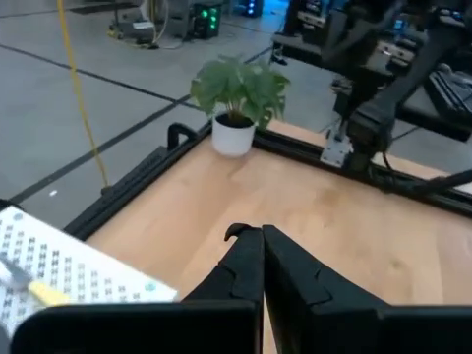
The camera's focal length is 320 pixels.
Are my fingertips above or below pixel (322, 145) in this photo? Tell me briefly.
In the photo, the fingertips are below pixel (322, 145).
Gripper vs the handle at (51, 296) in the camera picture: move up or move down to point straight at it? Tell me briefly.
Down, toward the handle at (51, 296).
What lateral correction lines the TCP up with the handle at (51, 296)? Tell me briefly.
About 16 centimeters left.
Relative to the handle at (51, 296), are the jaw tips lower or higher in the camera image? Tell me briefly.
In the camera image, the jaw tips appear higher than the handle at (51, 296).
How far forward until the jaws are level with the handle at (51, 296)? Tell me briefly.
Still 12 centimeters.
